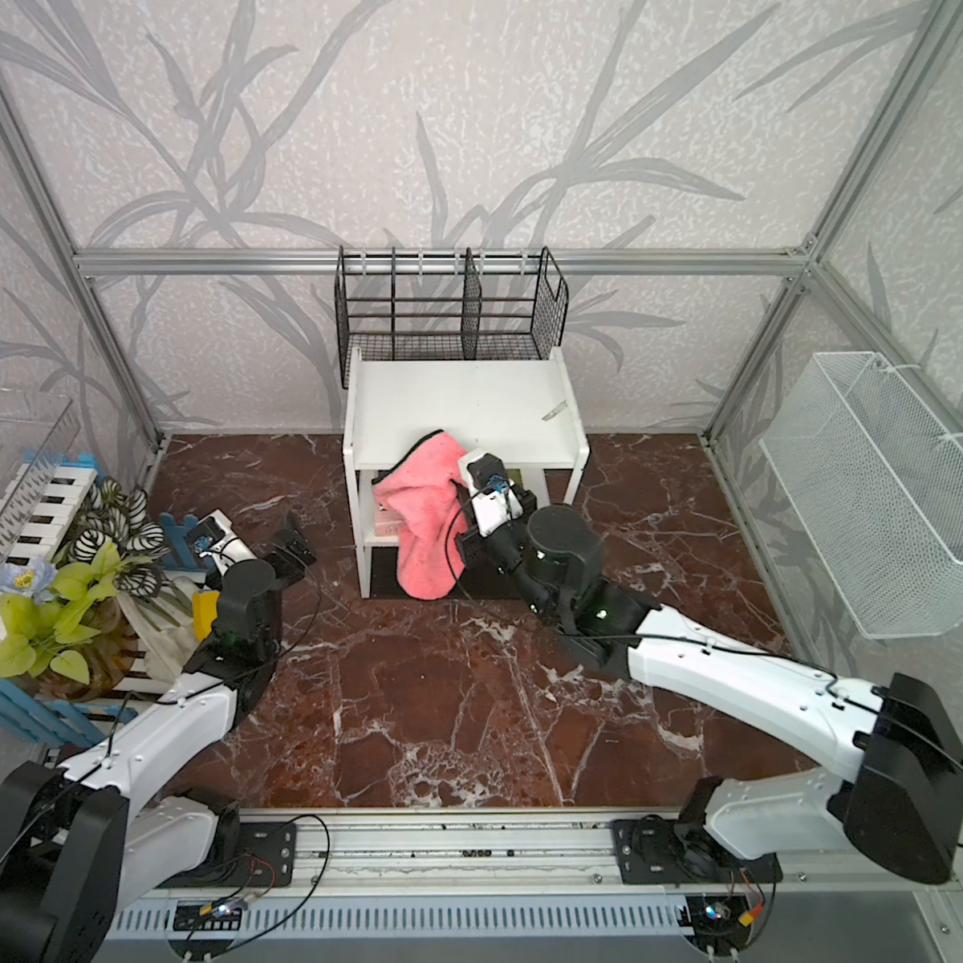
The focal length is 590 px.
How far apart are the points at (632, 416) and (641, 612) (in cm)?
79.0
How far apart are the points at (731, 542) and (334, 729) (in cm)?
76.7
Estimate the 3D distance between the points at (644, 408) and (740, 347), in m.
0.209
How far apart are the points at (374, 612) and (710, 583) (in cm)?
57.6
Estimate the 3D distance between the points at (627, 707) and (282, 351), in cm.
85.1
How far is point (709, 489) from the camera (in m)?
1.153
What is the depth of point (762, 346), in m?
1.076
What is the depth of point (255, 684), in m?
0.638
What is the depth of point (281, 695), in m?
0.888
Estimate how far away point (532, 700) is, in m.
0.883
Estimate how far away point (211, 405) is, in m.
1.222
